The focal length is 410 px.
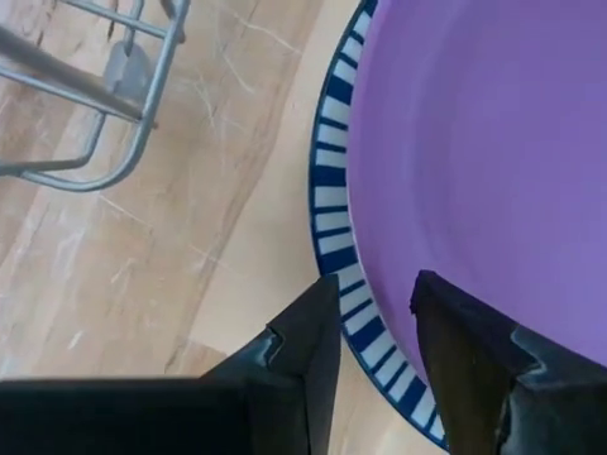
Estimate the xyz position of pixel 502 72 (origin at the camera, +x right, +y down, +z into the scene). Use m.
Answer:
(0.068, -0.053, 0.134)

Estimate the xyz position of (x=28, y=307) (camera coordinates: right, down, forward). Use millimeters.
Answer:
(-100, 29, 157)

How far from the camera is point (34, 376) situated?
16.0 centimetres

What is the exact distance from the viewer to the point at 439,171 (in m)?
0.136

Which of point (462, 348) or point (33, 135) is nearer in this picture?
point (462, 348)

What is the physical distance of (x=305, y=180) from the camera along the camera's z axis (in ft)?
0.501

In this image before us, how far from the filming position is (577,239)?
140 mm

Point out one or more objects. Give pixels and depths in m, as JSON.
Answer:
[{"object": "purple plate", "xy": [564, 164], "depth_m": 0.138}, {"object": "striped plate", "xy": [335, 216], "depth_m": 0.125}]

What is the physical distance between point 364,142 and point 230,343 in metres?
0.091

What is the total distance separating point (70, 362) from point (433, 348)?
13.8 centimetres

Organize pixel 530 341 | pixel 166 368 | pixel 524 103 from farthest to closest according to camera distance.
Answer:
pixel 166 368 > pixel 524 103 > pixel 530 341

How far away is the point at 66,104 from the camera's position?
0.151m

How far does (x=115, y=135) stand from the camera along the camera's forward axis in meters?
0.151

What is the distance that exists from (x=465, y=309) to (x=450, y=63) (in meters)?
0.089

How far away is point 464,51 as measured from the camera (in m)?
0.131

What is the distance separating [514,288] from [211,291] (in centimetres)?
11.1

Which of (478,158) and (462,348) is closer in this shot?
(462,348)

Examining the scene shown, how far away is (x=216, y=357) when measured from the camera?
0.159 metres
